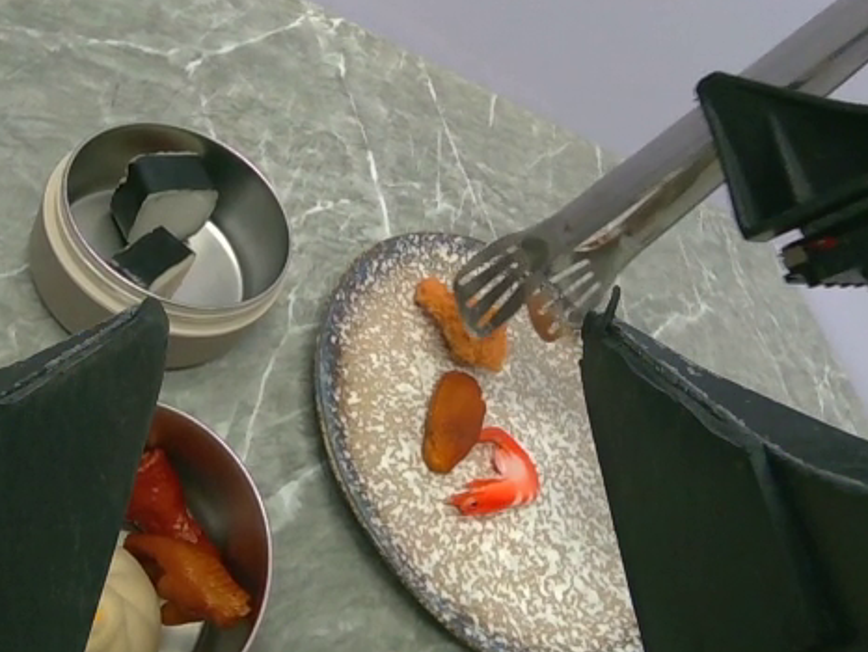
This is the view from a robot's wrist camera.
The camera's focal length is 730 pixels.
Input: If I push the beige ball from its right side, will it move away from the centre or toward the centre of the photo?
[a] away from the centre
[b] toward the centre
Output: a
Input: Is the left half of the image free of the beige ball?
[a] no
[b] yes
Output: a
Input: Is it correct to say that the beige ball sits nearer to the camera than the dark angular insert?
[a] no
[b] yes
Output: b
Input: If the robot shifts sideways to the camera's right, does it go toward or away from the dark angular insert?
[a] away from
[b] toward
Output: a
Input: If the arm drove the camera straight at either of the dark angular insert or the beige ball at the same speed, which would leave less time to stop before impact?
[a] the beige ball
[b] the dark angular insert
Output: a
